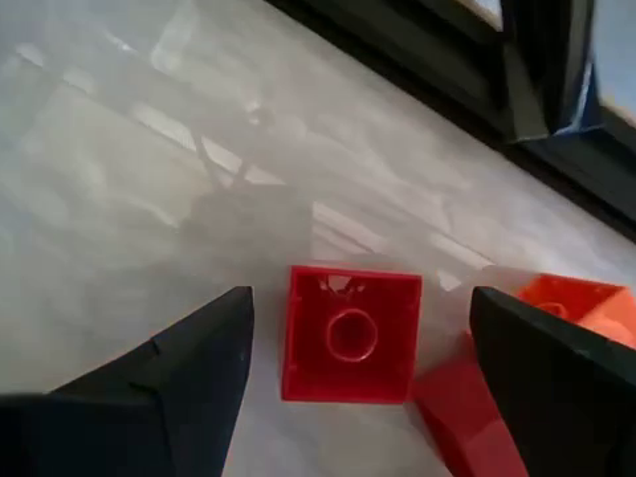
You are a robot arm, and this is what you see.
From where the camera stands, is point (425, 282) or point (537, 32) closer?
Point (537, 32)

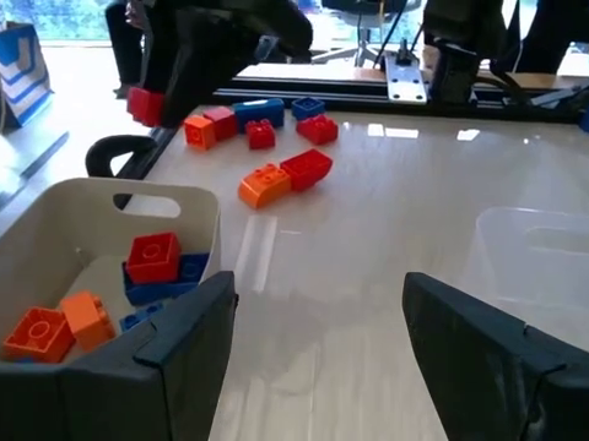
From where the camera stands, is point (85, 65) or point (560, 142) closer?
Point (560, 142)

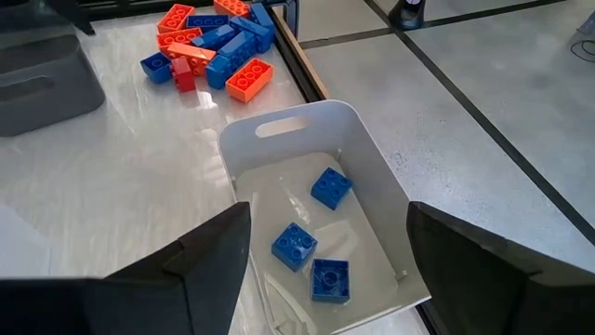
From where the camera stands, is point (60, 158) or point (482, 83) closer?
Point (60, 158)

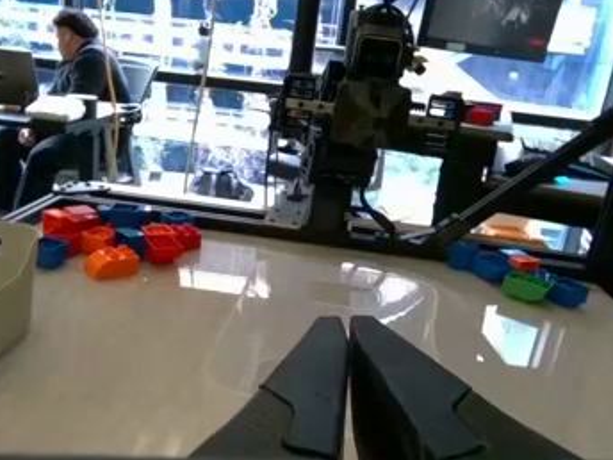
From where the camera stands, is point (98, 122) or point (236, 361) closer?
Point (236, 361)

